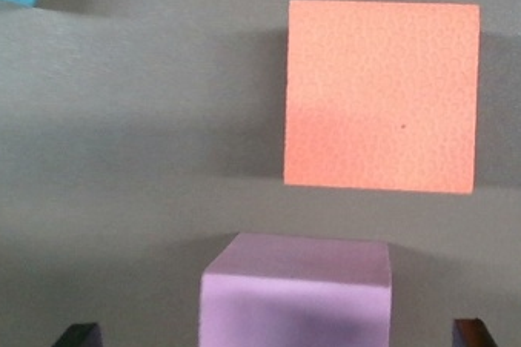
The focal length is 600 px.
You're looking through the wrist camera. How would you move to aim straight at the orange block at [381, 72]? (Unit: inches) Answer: 1.2 in right; 2.7 in up
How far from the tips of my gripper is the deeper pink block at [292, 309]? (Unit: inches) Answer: about 0.8 in
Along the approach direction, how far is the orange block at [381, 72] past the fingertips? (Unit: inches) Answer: about 1.0 in
